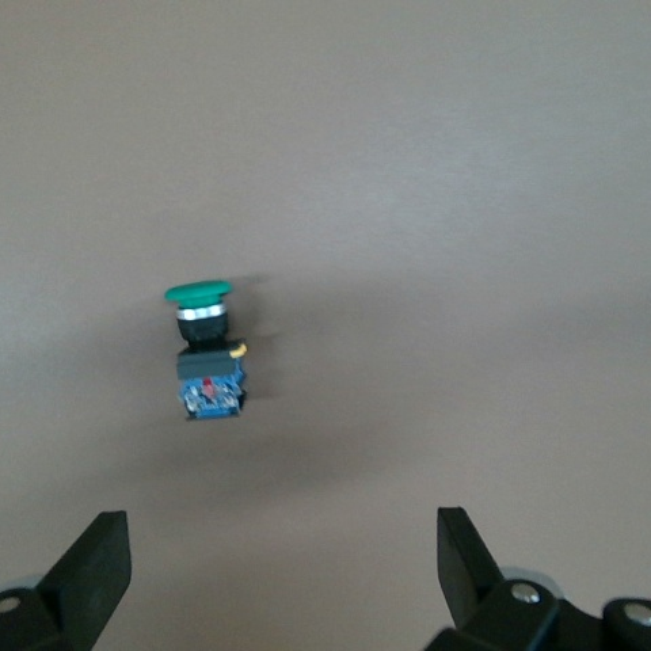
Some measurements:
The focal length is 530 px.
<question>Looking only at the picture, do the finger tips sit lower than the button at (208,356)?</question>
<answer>Yes.</answer>
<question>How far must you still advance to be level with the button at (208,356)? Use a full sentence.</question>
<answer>Along the gripper's pointing direction, the button at (208,356) lies ahead of the fingertips by 0.154 metres.</answer>
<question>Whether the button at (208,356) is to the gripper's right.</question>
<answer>No</answer>
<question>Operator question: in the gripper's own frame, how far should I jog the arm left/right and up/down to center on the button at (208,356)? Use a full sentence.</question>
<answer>The in-plane displacement from the gripper axis to the button at (208,356) amounts to 0.053 metres left and 0.025 metres up.</answer>
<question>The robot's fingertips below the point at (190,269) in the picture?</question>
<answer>Yes.</answer>
